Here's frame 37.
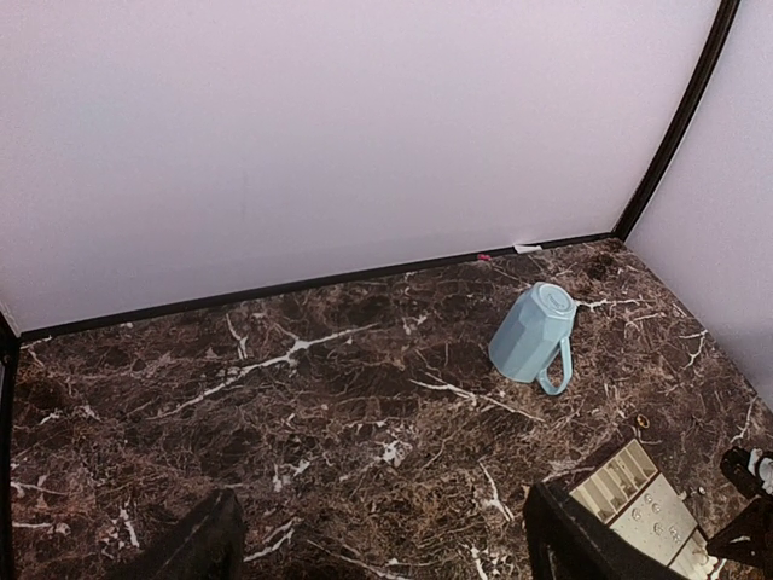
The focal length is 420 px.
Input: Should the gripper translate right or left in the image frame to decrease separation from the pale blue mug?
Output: right
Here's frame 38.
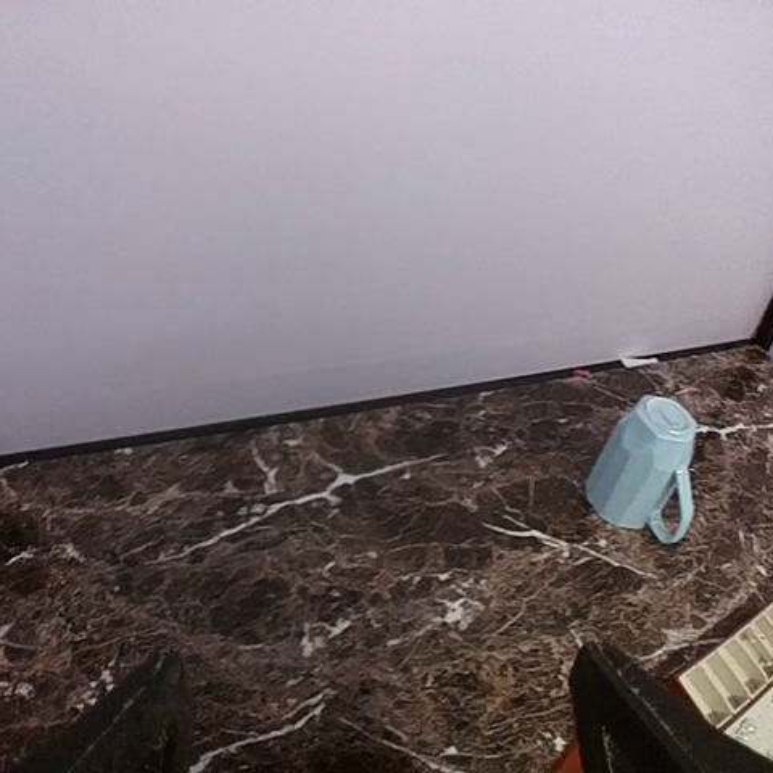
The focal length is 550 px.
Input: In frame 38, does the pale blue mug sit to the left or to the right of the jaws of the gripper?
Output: right
